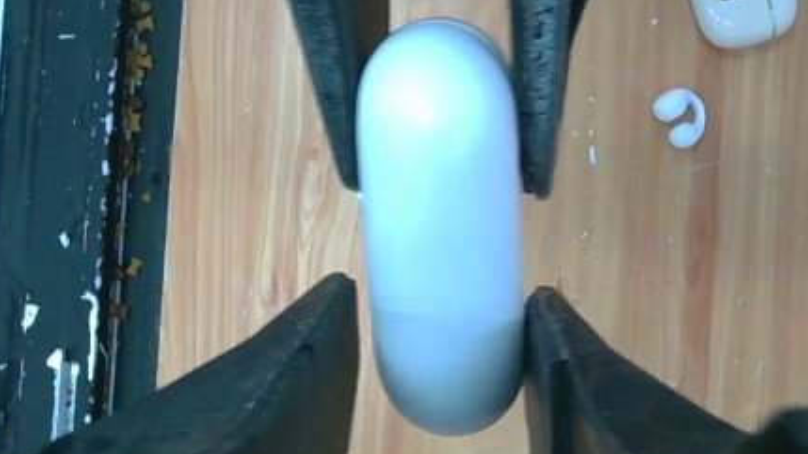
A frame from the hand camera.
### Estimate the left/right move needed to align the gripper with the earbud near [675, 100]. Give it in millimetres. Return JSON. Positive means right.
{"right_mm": 101}

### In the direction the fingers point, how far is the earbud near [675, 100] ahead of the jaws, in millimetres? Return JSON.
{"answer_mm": 196}

